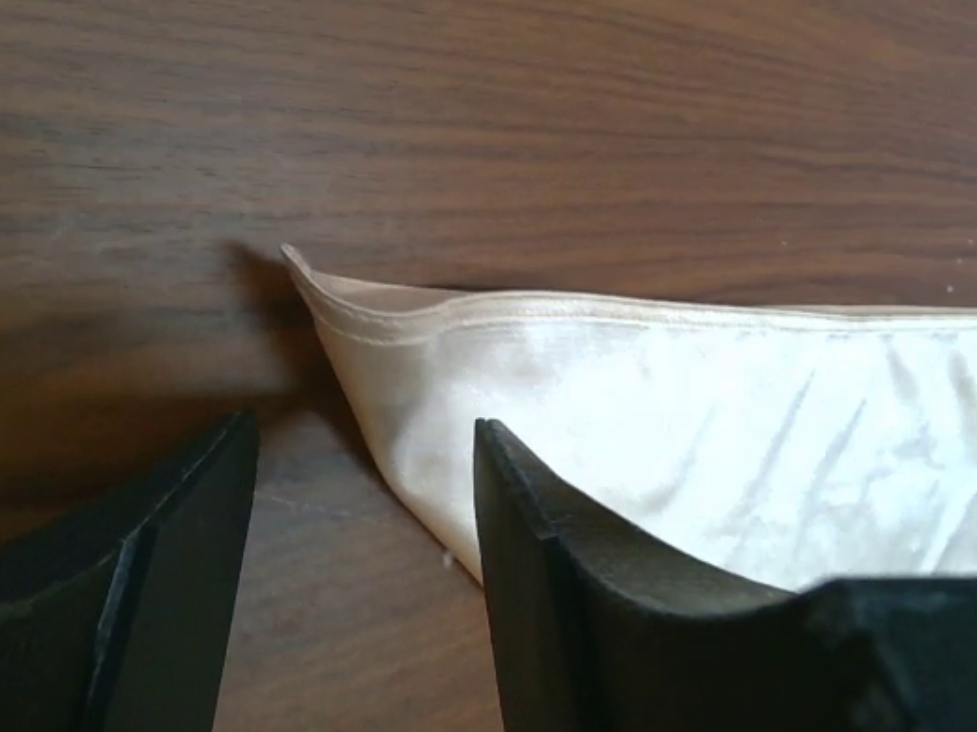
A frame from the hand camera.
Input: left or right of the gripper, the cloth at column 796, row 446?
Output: Right, as far as I can tell.
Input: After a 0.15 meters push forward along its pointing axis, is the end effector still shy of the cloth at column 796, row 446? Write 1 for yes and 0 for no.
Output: 0
